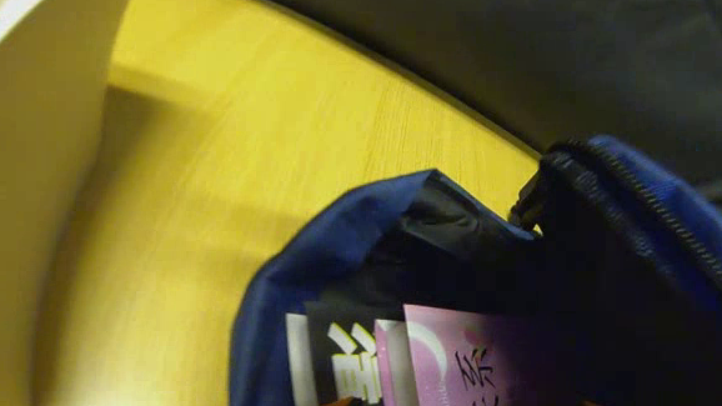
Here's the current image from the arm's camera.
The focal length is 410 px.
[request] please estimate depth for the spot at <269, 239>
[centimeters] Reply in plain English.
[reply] The spot at <269, 239> sits 25.0 cm from the camera.
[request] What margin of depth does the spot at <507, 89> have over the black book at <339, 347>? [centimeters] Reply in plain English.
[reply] The difference in camera distance, the spot at <507, 89> minus the black book at <339, 347>, is 23.2 cm.
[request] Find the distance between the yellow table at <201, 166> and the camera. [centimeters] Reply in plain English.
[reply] From where the picture was taken, the yellow table at <201, 166> is about 25.6 cm away.
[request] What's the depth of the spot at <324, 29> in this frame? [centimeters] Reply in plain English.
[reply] The distance between the camera and the spot at <324, 29> comes out to 40.2 cm.
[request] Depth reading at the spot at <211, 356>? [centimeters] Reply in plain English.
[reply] The z-distance from the camera to the spot at <211, 356> is 19.0 cm.
